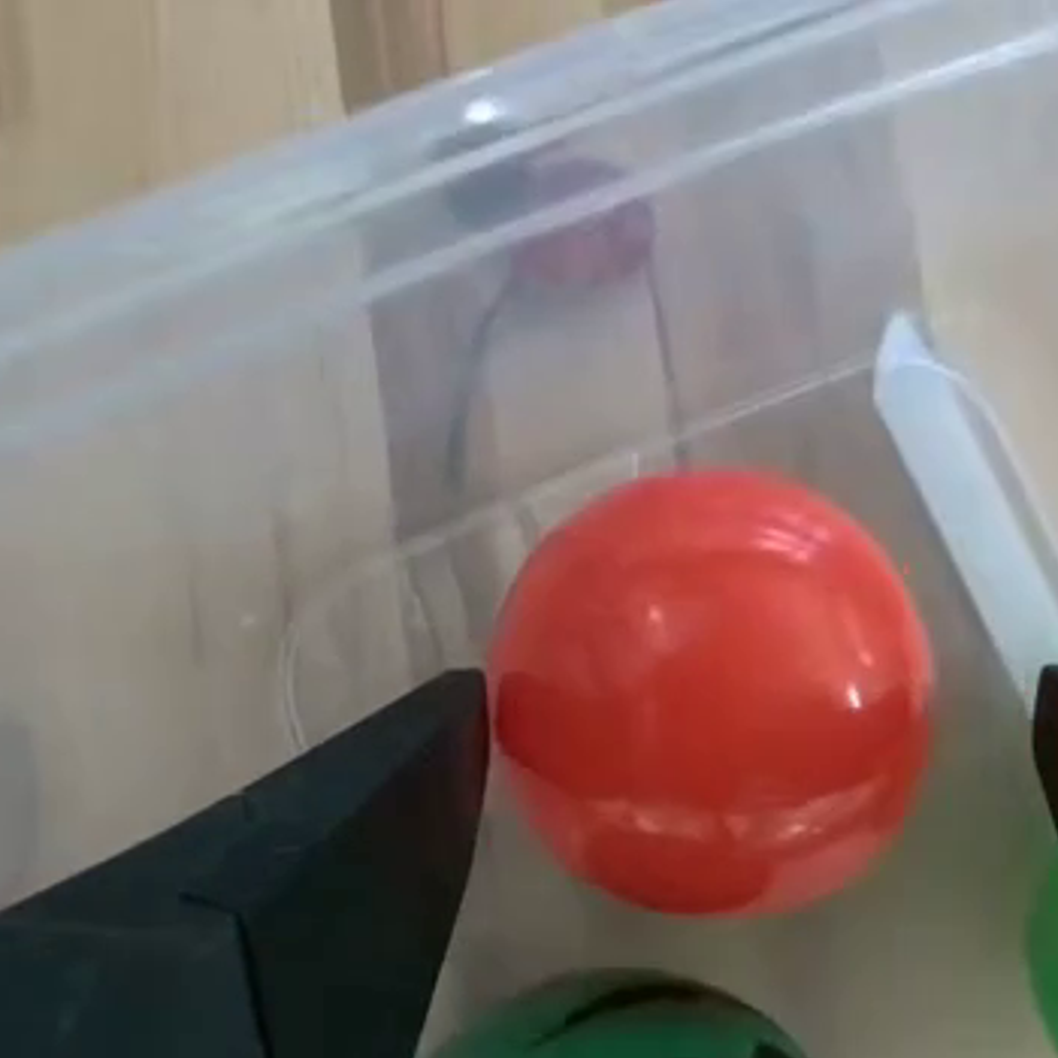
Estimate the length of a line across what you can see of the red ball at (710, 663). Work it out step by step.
Actual size: about 5.0 cm
Edges: (710, 470), (710, 914)
Apparent size = 914 - 470 = 444 px
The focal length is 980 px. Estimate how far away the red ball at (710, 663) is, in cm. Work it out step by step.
Depth = focal length * actual size / apparent size = 980 * 5.0 / 444 = 11.0 cm
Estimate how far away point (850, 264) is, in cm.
15.9
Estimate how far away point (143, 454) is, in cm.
14.9
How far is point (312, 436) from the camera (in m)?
0.151
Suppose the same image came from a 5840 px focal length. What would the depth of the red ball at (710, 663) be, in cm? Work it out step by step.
Depth = focal length * actual size / apparent size = 5840 * 5.0 / 444 = 65.8 cm
